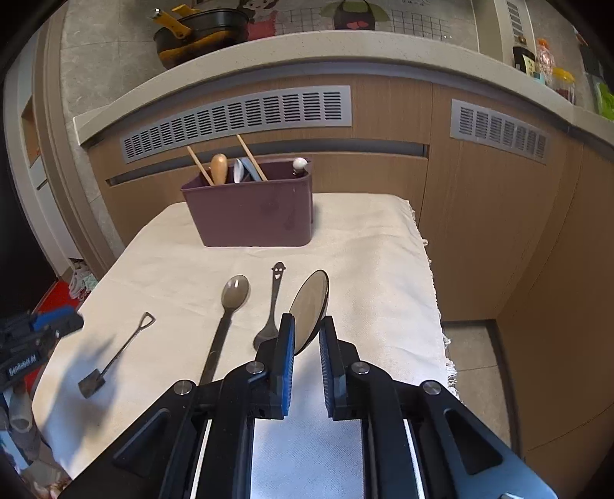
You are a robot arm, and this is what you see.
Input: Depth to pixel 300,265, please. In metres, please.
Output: around 0.309 meters
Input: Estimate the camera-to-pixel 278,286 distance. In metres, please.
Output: around 0.285 meters
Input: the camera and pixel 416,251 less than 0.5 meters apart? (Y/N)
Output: Y
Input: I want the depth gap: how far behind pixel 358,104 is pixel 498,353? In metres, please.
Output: around 0.273 meters
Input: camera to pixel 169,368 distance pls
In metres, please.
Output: around 0.201 meters
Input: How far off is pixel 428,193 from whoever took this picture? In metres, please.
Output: around 0.431 meters
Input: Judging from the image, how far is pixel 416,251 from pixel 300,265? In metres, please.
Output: around 0.161 meters
